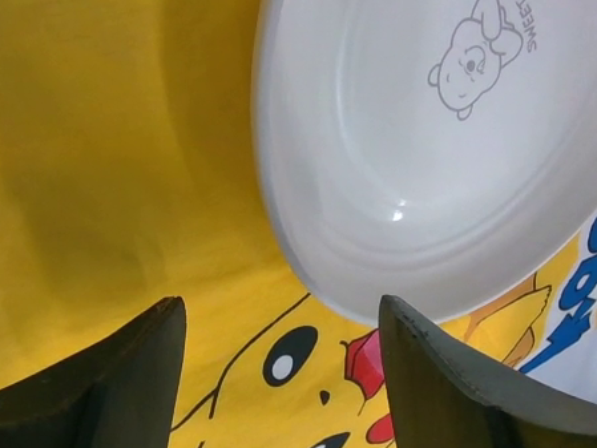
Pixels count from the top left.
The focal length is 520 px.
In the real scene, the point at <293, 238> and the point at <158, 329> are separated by 0.046m, point to point.
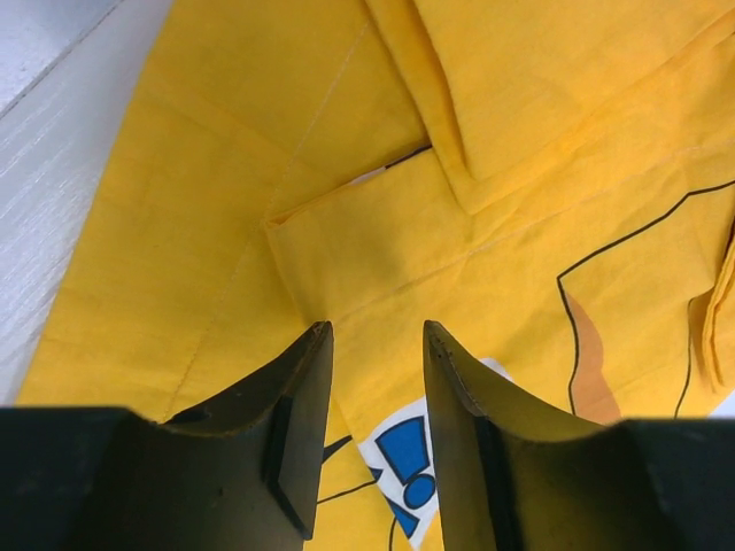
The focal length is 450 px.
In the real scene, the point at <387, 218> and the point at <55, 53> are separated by 0.100m, point to point.
